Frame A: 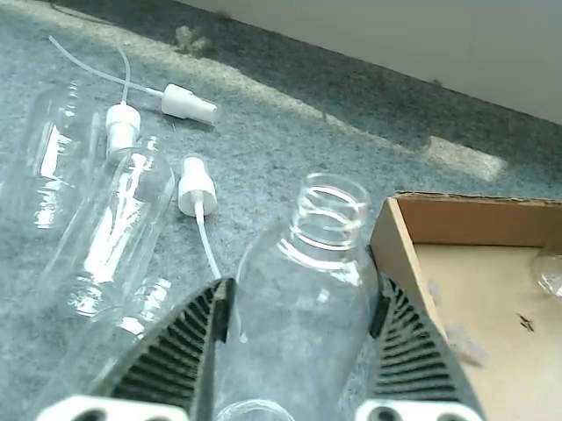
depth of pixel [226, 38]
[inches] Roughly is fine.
16 inches

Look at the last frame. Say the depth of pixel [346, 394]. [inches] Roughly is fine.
7 inches

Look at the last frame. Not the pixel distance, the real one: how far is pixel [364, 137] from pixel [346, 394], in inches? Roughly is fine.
8 inches

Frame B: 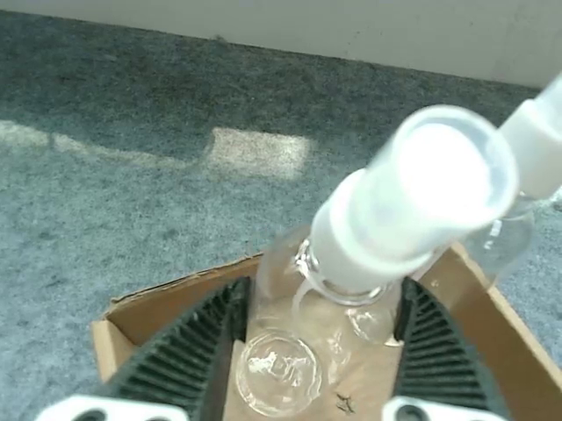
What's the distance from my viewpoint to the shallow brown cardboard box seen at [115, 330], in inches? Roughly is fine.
6 inches

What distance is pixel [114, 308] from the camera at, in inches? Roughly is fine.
6 inches

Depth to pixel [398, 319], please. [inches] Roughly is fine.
4 inches

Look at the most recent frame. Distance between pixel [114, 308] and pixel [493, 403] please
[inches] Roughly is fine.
5 inches

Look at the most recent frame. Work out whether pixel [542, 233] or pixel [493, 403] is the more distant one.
pixel [542, 233]

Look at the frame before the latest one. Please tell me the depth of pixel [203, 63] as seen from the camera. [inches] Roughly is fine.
15 inches

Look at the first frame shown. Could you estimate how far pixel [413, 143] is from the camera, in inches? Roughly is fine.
13 inches

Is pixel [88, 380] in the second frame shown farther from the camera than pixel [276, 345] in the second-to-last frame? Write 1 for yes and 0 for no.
1

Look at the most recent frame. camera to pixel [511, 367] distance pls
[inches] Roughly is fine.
6 inches

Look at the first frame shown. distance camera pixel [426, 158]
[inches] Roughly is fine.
13 inches

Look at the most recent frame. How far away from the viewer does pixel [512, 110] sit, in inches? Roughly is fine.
12 inches

